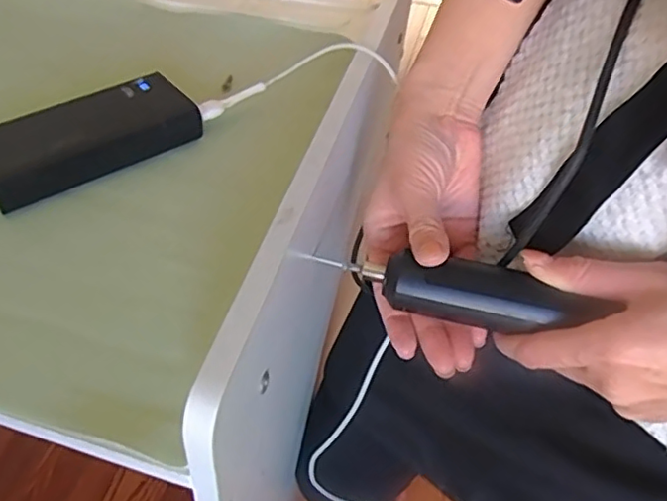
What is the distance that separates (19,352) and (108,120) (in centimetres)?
17.0

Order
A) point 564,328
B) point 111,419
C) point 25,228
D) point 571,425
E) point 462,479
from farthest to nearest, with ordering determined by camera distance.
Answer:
point 462,479 > point 571,425 > point 25,228 > point 564,328 > point 111,419

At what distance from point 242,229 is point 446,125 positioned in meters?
0.135

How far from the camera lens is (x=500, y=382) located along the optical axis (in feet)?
1.334

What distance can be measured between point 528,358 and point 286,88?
250 millimetres

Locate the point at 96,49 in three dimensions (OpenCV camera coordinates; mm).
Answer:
(-216, -183, 518)

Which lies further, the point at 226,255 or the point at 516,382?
the point at 516,382

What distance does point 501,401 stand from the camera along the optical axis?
410 mm

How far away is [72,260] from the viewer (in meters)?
0.325

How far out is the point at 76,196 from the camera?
360mm

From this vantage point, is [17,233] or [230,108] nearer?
[17,233]

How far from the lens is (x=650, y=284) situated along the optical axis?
0.960 ft

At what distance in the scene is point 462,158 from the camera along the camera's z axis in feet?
1.213

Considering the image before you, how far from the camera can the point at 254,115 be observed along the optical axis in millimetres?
423

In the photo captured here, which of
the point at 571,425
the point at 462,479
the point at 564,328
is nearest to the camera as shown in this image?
the point at 564,328

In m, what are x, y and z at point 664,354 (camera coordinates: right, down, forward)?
(0.143, 0.046, 0.277)

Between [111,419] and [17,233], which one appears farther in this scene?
[17,233]

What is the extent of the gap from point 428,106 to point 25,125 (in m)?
0.254

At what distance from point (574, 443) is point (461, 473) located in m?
0.090

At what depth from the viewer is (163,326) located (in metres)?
0.295

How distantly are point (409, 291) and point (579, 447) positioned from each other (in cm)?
16.2

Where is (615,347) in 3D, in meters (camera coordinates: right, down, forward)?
(0.126, 0.044, 0.284)

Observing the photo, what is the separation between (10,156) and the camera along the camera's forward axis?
341 mm
